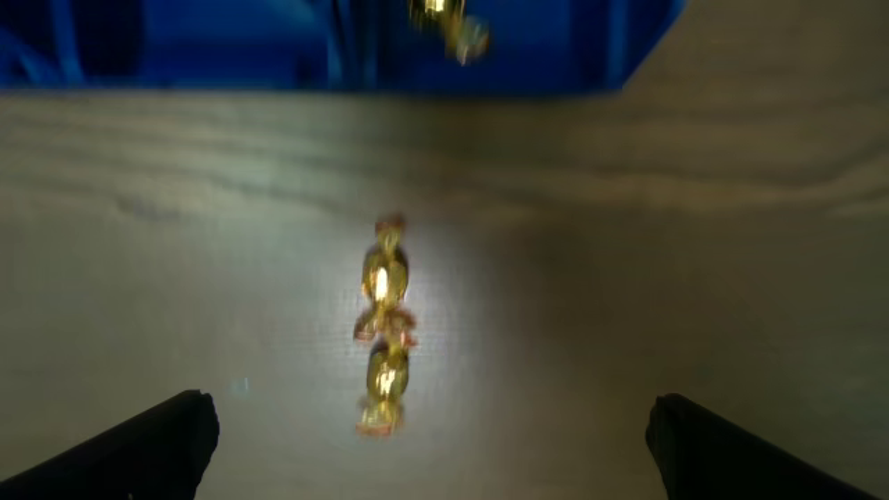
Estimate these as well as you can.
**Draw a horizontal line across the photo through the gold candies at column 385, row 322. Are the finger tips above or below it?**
below

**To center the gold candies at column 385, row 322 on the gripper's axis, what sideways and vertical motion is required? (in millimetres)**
left by 30 millimetres and down by 63 millimetres

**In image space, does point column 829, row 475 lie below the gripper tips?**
yes

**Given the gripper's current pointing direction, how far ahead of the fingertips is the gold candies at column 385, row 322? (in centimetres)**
11.0 centimetres

